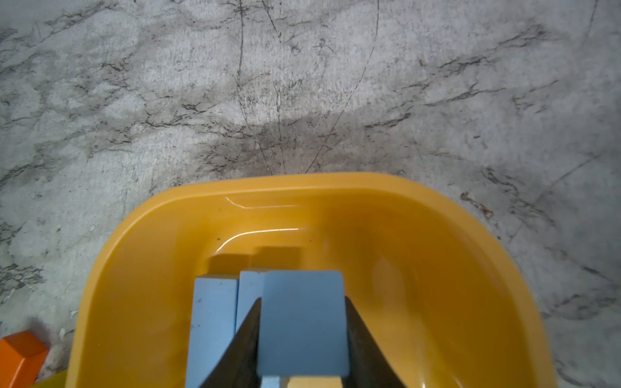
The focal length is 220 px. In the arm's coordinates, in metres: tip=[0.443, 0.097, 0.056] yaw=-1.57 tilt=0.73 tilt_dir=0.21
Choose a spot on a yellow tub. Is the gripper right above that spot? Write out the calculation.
Yellow tub: at (285, 183)
Going straight down, the gripper lands at: (303, 312)
Gap right in the picture ≈ -0.003 m
Gap up in the picture ≈ 0.048 m
Picture right, in the arm's axes = (cos(yaw), sin(yaw)) = (cos(-1.57), sin(-1.57)) = (0.001, -1.000)
Picture up, in the arm's axes = (-sin(yaw), cos(yaw)) = (1.000, 0.001)
Move = gap right × picture right + gap up × picture up = -0.003 × (0.001, -1.000) + 0.048 × (1.000, 0.001) = (0.048, 0.003) m
Goal = tip + move = (0.443, 0.097) + (0.048, 0.003) = (0.491, 0.100) m
Distance to move = √(0.048² + 0.003²) = 0.048 m
Lined up (within 0.02 m)? 0.048 ≥ 0.02, so no
